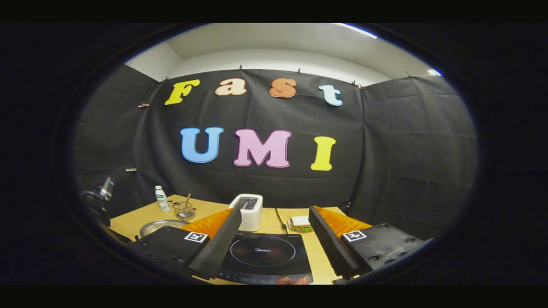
Operator: the depth at the surface at column 221, row 179?
Robot: 31.2 inches.
Operator: Estimate depth: the surface at column 293, row 149.
Robot: 30.7 inches.
Operator: Answer this for the image: the surface at column 362, row 157 closer to the camera than the surface at column 196, row 226?
Robot: No.
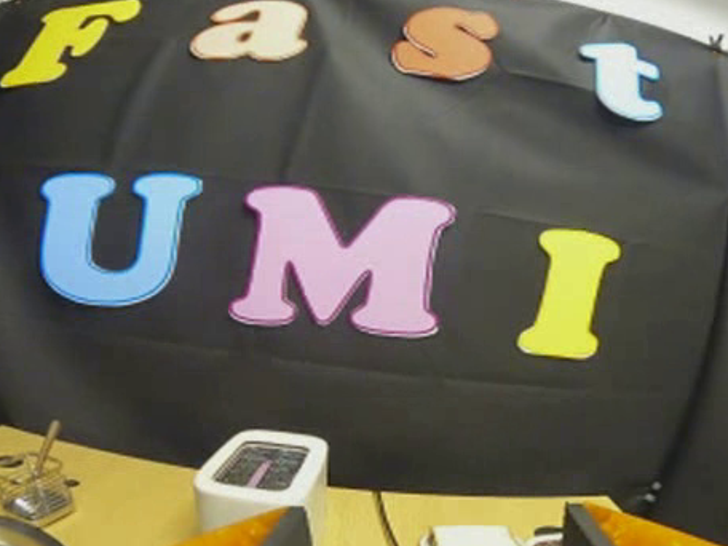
Operator: the depth at the surface at column 275, row 257?
Robot: 30.7 inches.
Operator: Estimate depth: the surface at column 562, row 425.
Robot: 29.9 inches.
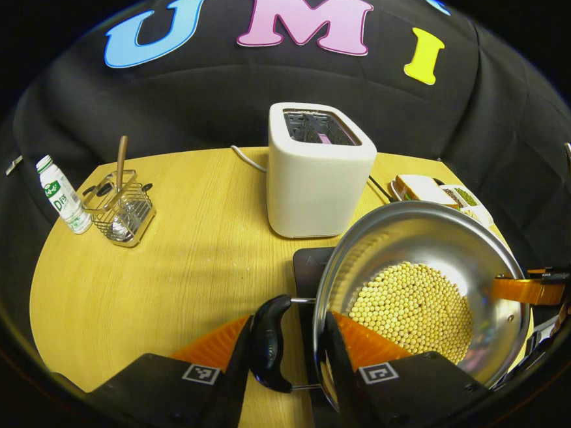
Operator: the depth at the surface at column 358, row 333?
Robot: 3.8 inches.
Operator: Estimate depth: the surface at column 131, row 128.
Robot: 18.2 inches.
